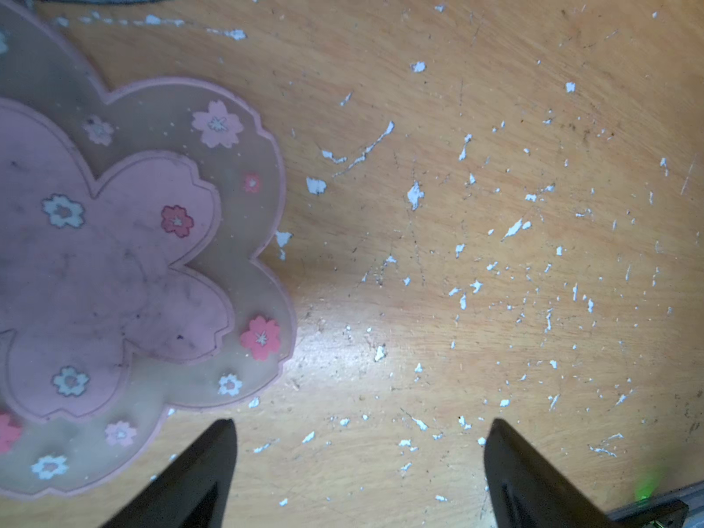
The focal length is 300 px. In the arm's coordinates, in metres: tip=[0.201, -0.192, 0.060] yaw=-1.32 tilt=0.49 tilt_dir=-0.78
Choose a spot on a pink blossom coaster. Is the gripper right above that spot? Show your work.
Pink blossom coaster: pixel (81, 265)
Going straight down, the gripper lands at: (302, 353)
Gap right in the picture ≈ -0.077 m
Gap up in the picture ≈ 0.047 m
Picture right, in the arm's axes = (cos(yaw), sin(yaw)) = (cos(-1.32), sin(-1.32)) = (0.248, -0.969)
Picture up, in the arm's axes = (-sin(yaw), cos(yaw)) = (0.969, 0.248)
Move = gap right × picture right + gap up × picture up = -0.077 × (0.248, -0.969) + 0.047 × (0.969, 0.248) = (0.026, 0.086) m
Goal = tip + move = (0.201, -0.192) + (0.026, 0.086) = (0.227, -0.106) m
Distance to move = √(0.026² + 0.086²) = 0.090 m
Lined up (within 0.02 m)? 0.090 ≥ 0.02, so no
